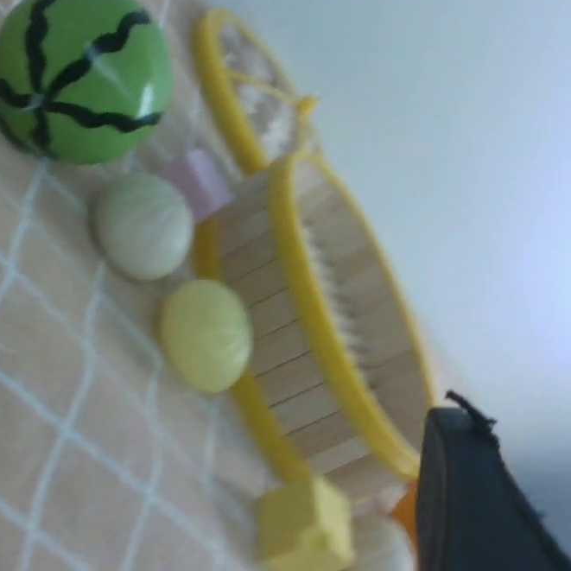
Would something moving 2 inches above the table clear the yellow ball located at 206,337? Yep.
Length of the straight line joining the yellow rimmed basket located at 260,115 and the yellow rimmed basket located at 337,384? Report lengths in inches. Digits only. 11.1
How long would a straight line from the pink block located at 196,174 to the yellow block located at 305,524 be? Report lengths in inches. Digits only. 7.4
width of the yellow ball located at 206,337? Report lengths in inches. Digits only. 2.0
